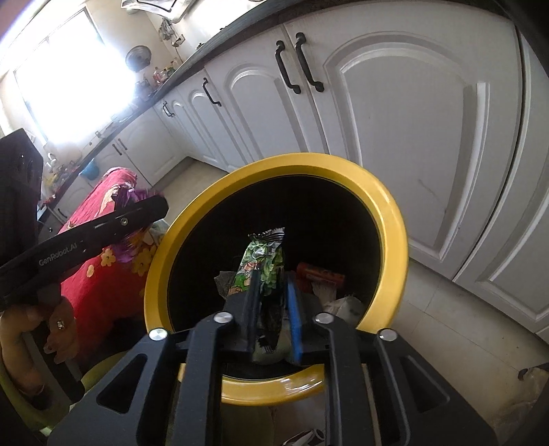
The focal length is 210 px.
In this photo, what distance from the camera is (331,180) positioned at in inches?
8.65

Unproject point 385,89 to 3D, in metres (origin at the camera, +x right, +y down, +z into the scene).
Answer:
(0.172, -0.208, 0.238)

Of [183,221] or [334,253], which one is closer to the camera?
[183,221]

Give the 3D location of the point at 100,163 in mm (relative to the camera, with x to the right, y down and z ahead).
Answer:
(-1379, -494, 1211)

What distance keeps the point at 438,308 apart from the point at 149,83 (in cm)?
260.4

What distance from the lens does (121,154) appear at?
1.308 metres

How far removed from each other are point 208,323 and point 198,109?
3.166 ft

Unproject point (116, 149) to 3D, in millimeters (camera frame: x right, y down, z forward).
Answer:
(-1256, -609, 1264)

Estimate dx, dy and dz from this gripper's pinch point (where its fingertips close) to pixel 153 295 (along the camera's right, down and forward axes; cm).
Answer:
(-13.0, 3.9, 6.4)

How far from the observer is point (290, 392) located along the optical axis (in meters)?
0.093

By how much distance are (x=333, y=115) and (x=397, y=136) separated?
138mm

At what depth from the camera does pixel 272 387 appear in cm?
9.9

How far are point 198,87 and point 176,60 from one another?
1.437m

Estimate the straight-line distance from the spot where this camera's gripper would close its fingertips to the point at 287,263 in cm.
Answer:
26.1

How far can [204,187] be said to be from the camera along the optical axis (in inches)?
53.04

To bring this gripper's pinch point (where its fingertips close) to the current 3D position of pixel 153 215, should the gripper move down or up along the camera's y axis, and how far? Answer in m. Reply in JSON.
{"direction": "up", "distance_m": 0.044}

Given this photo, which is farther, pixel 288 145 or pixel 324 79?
pixel 288 145

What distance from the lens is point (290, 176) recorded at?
25.6 cm

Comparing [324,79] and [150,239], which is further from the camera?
[324,79]

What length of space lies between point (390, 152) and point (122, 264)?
44.6 centimetres

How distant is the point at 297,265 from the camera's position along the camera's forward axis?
0.380 m

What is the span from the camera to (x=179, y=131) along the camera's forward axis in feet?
4.233

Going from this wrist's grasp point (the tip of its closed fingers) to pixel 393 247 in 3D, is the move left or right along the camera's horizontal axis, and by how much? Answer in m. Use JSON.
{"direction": "right", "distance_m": 0.082}

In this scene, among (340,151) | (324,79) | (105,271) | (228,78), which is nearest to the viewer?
(105,271)

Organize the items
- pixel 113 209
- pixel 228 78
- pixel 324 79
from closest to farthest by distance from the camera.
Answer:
pixel 113 209 → pixel 324 79 → pixel 228 78

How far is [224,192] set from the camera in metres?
0.277
